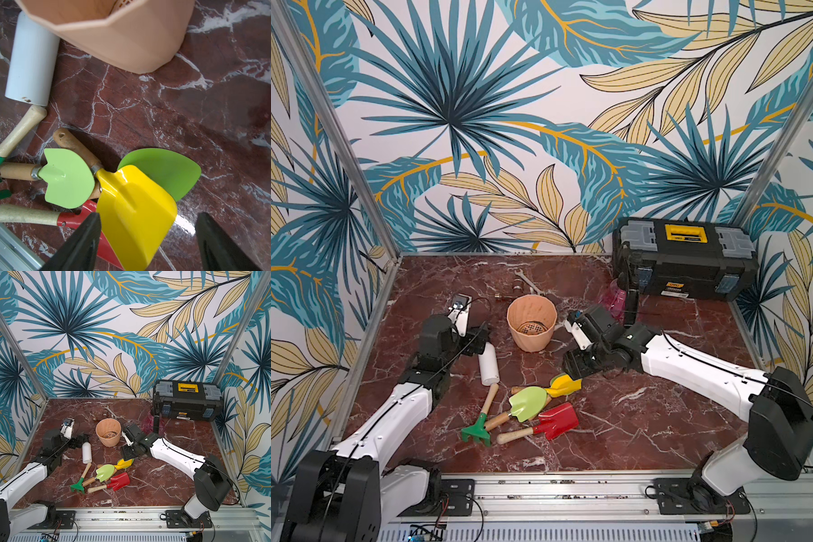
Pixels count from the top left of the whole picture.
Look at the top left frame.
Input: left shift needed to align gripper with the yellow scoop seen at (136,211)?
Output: yep
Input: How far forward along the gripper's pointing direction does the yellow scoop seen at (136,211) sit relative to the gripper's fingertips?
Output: 0.043 m
